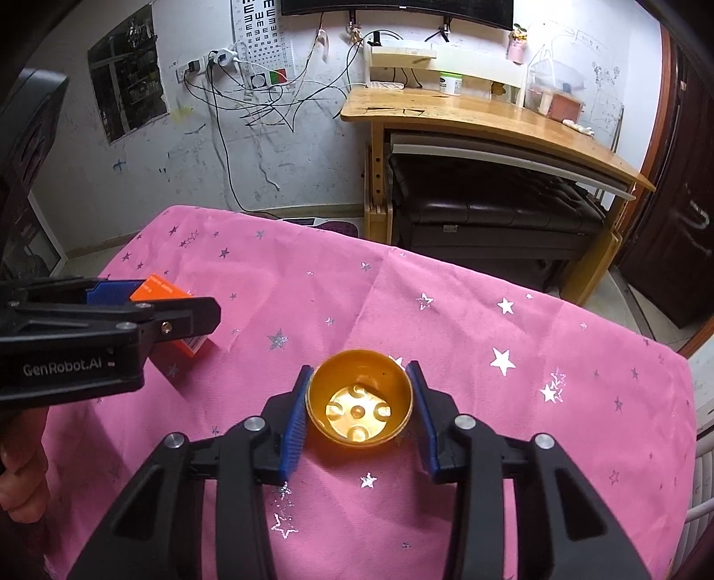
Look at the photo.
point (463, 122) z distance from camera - 19.3 inches
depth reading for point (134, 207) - 52.7 inches
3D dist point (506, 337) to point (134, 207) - 85.2 inches
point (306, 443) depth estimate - 4.2 inches
